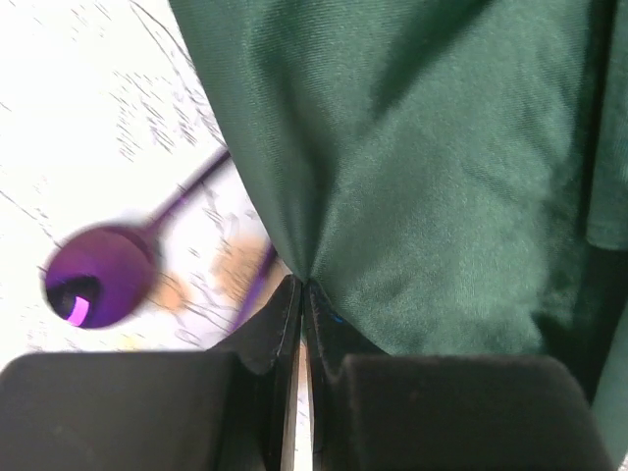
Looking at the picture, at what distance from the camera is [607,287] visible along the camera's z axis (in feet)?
0.462

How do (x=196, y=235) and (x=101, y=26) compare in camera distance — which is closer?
(x=101, y=26)

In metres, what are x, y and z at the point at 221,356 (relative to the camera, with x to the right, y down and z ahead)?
(-0.007, 0.010, 0.034)

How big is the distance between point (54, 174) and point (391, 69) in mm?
127

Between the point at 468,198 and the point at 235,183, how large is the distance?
8.3 cm

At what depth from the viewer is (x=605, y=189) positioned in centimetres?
12.6

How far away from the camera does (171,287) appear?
161mm

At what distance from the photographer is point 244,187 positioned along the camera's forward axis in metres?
0.138

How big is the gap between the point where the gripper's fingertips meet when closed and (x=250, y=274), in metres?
0.022

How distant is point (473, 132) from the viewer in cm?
12.6

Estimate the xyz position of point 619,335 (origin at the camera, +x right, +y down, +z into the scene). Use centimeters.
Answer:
(12.0, 3.7, 14.6)

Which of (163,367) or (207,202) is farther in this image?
(207,202)

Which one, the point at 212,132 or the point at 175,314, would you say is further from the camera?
the point at 175,314

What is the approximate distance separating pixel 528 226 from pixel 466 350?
57mm

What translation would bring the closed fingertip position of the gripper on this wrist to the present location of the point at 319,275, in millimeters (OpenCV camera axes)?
(6, -4, -3)

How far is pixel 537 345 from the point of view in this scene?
15.6 centimetres

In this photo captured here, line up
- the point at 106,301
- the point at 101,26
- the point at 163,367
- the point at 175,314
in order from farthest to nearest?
the point at 175,314, the point at 106,301, the point at 101,26, the point at 163,367

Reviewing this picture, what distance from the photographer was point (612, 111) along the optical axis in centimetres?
11.5

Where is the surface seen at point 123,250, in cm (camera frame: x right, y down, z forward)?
(-6.8, 0.4, 14.2)

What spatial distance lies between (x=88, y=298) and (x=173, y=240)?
37mm

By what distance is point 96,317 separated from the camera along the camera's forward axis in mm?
145

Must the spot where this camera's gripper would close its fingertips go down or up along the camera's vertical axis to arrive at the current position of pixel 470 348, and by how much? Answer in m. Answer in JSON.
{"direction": "down", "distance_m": 0.028}

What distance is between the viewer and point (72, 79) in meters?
0.129

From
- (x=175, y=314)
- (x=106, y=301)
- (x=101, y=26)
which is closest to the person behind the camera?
(x=101, y=26)

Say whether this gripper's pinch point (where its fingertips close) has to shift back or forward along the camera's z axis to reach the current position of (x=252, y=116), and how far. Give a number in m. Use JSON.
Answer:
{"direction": "back", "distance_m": 0.029}

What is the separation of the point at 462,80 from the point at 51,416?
0.129m
